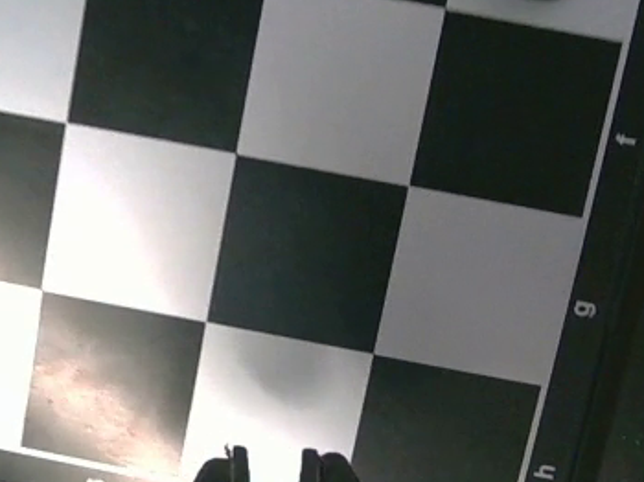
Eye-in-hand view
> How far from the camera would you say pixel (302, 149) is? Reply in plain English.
The image puts pixel (302, 149) at a depth of 5.1 in.
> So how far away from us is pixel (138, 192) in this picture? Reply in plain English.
Pixel (138, 192) is at a depth of 5.1 in.
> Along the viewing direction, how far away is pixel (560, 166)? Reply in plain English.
The distance from the camera to pixel (560, 166) is 5.2 in.
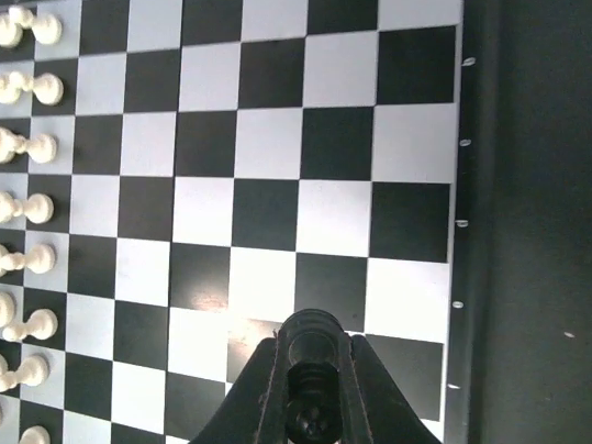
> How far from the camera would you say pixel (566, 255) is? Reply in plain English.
The image puts pixel (566, 255) at a depth of 6.7 in.
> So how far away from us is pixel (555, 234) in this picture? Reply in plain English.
Pixel (555, 234) is at a depth of 6.7 in.
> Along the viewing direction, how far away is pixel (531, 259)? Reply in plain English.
The distance from the camera to pixel (531, 259) is 6.8 in.
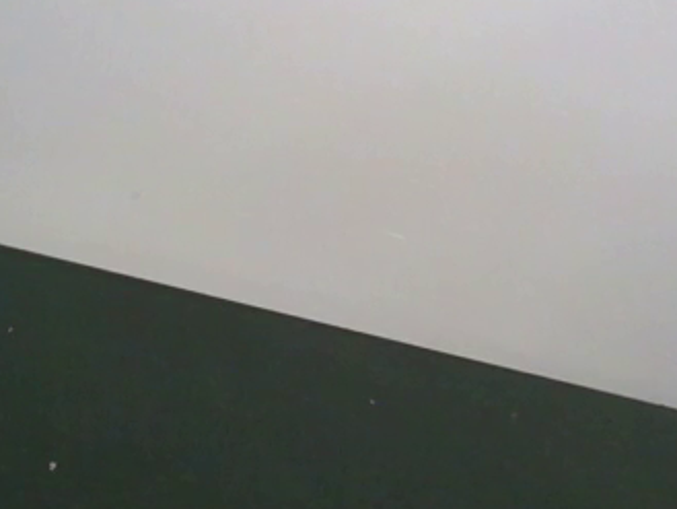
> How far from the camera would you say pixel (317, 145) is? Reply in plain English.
The image puts pixel (317, 145) at a depth of 23.6 in.
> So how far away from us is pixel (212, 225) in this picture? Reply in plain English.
Pixel (212, 225) is at a depth of 24.5 in.
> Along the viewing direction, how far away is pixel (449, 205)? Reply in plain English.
The distance from the camera to pixel (449, 205) is 25.5 in.
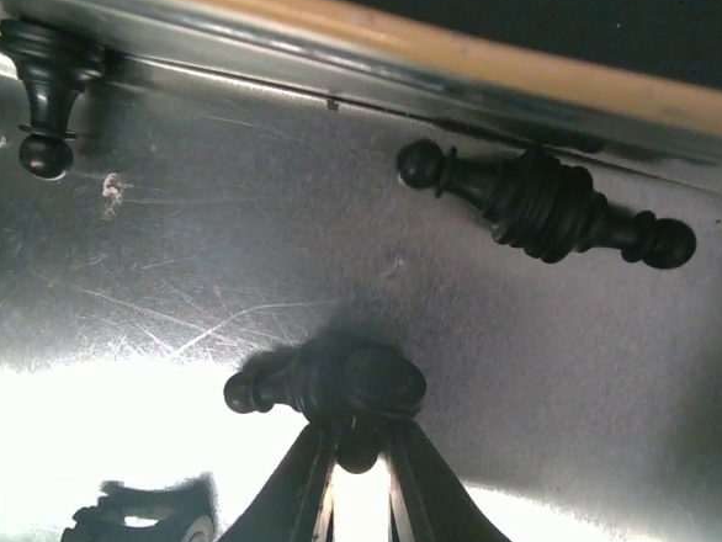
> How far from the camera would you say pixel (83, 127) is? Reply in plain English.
The image puts pixel (83, 127) at a depth of 3.6 in.
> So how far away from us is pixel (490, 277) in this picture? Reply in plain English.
Pixel (490, 277) is at a depth of 3.6 in.
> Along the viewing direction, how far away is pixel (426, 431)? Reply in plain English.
The distance from the camera to pixel (426, 431) is 3.8 in.
